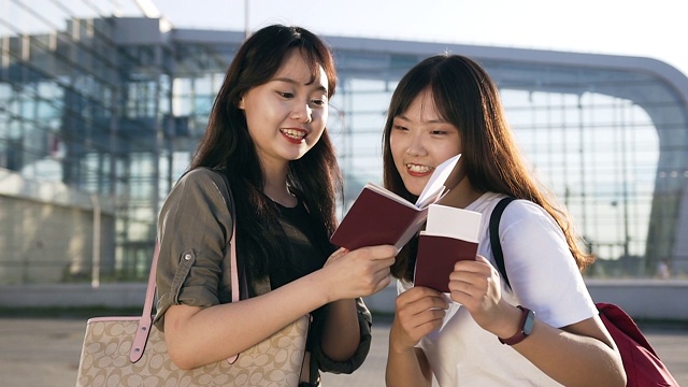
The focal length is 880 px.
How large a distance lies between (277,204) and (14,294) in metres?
18.3

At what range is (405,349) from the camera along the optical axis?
2.48 m

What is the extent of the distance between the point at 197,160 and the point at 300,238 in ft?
1.32

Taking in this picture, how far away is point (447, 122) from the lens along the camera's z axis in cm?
256

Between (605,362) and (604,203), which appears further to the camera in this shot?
(604,203)

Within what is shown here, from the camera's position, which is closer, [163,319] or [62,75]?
[163,319]

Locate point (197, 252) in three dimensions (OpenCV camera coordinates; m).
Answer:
(-0.39, 0.16, 2.34)

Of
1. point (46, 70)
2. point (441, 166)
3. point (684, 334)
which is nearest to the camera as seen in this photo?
point (441, 166)

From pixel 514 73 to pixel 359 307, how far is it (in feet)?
97.3

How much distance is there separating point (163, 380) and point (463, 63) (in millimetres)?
1250

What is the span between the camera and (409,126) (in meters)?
2.65

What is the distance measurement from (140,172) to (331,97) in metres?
30.7

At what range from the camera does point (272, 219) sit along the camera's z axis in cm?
263

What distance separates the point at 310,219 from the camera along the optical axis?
2902mm

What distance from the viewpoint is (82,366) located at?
2443mm

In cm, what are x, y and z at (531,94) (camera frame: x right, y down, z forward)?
(682, -362, 3192)

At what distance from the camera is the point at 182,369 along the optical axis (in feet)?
7.65

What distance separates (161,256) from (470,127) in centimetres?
94

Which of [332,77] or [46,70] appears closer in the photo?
[332,77]

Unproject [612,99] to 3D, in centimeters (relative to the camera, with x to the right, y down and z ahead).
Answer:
(977, -343, 3195)

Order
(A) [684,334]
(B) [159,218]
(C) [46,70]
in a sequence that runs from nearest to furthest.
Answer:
(B) [159,218] → (A) [684,334] → (C) [46,70]

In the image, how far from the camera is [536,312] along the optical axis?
222cm

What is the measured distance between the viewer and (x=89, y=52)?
99.6 ft
